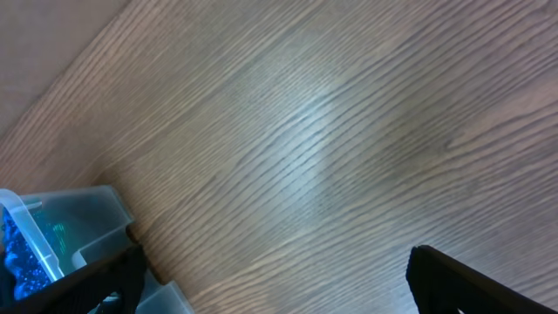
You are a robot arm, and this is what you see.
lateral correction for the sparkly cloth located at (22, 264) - left 0.27 metres
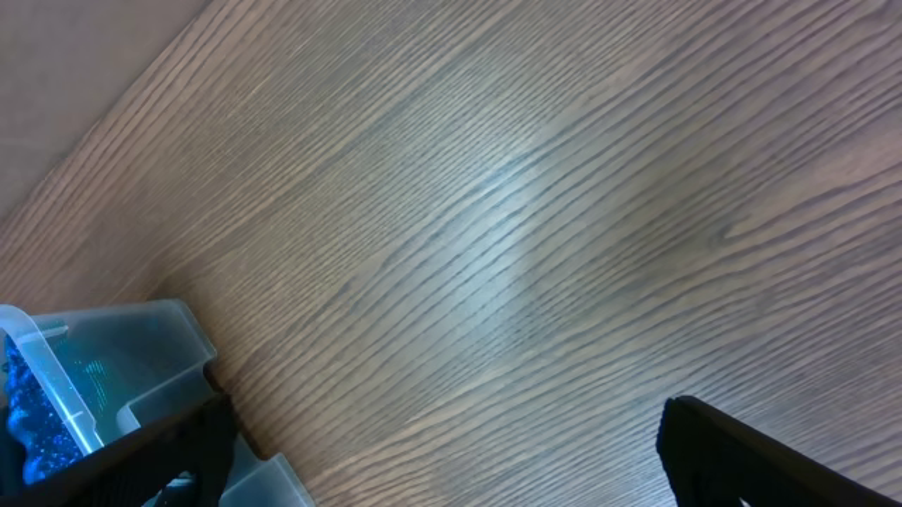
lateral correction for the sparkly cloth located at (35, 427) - left 0.28 metres
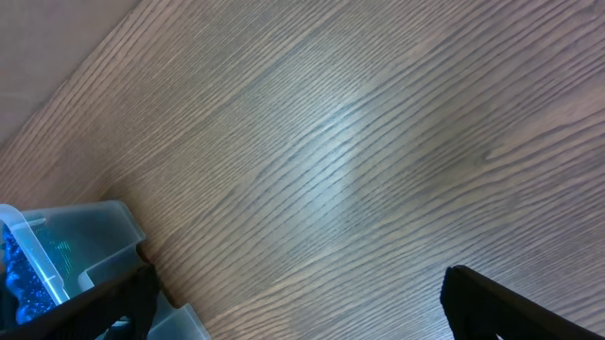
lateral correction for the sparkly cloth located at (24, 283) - left 0.28 metres
